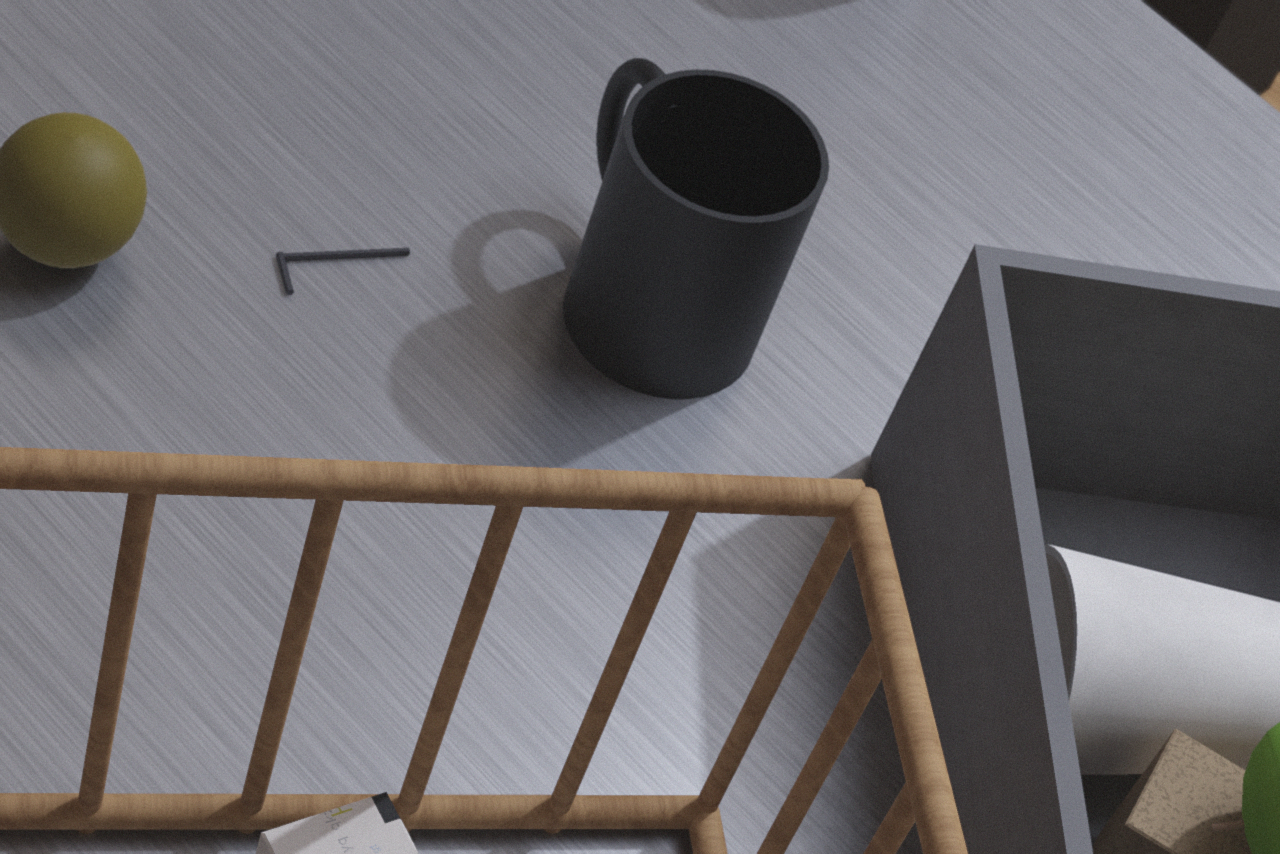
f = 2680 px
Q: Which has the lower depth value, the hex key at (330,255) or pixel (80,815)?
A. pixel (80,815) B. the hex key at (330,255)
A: A
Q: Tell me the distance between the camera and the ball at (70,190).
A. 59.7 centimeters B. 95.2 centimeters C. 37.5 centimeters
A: B
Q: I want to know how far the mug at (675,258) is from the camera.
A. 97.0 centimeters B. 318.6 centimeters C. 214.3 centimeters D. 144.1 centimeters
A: A
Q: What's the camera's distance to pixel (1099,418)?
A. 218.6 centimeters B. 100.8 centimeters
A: B
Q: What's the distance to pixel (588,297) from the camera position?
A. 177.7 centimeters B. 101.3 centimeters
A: B
